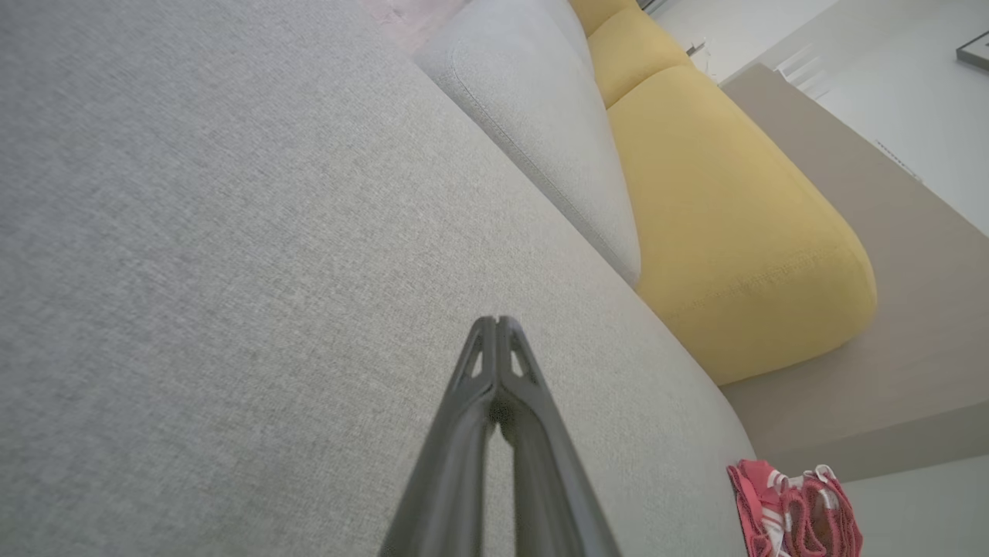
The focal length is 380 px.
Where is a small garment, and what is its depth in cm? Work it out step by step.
Location: (796, 515)
Endpoints: (737, 508), (851, 508)
Size in the image = 851 - 737 = 114 px
True size ≈ 11.4 cm
Distance from the camera = focal length × true size / size in the image = 380 × 11.4 / 114 = 38.0 cm
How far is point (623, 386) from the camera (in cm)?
33.6
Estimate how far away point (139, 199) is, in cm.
13.4
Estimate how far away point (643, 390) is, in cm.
36.1
